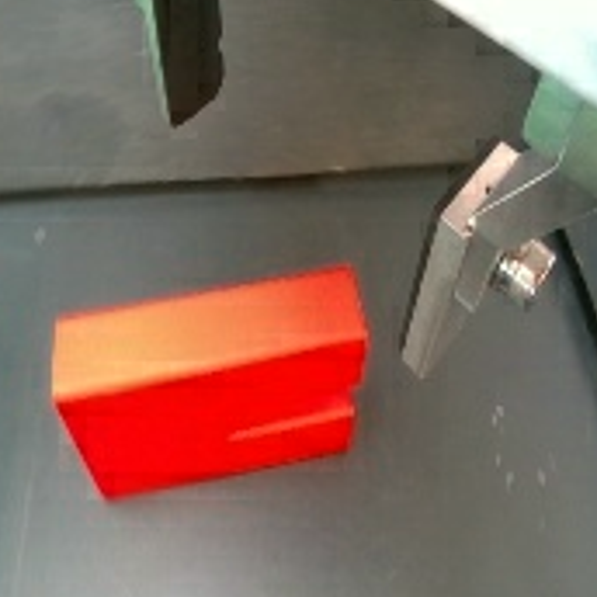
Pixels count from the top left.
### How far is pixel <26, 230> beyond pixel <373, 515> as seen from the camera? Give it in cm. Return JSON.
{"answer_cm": 6.3}

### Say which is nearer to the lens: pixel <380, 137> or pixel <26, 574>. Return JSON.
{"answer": "pixel <26, 574>"}

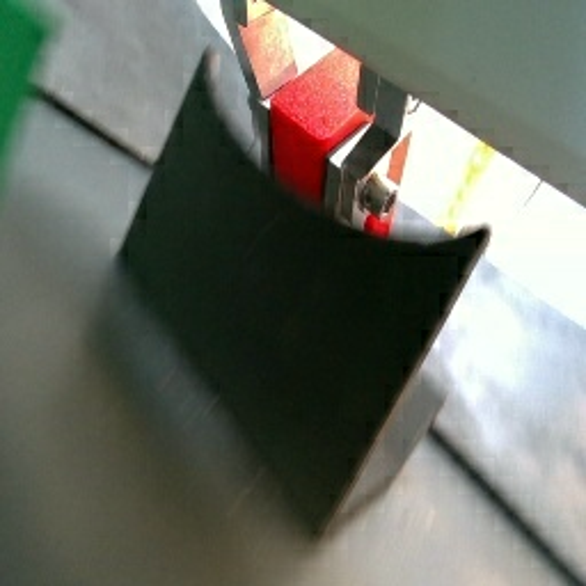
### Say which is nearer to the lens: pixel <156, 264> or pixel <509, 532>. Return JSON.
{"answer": "pixel <156, 264>"}

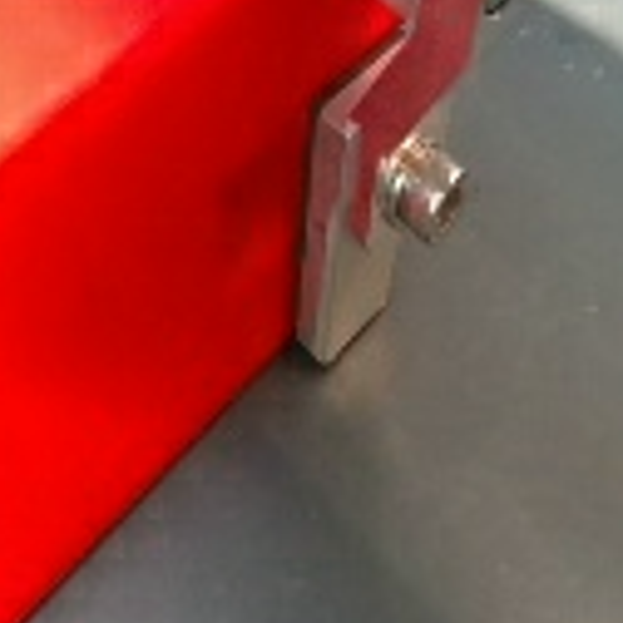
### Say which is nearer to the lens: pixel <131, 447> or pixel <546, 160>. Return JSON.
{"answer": "pixel <131, 447>"}

